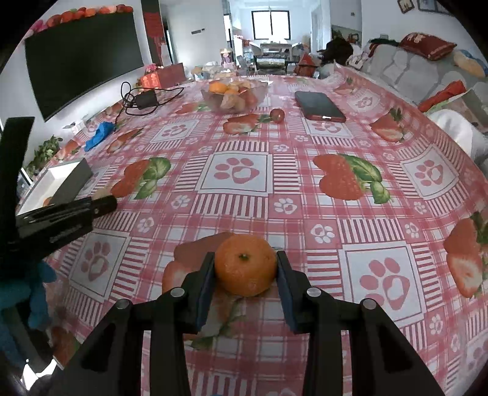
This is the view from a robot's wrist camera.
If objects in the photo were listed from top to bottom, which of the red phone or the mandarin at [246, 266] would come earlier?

the red phone

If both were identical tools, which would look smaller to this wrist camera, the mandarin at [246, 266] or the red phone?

the red phone

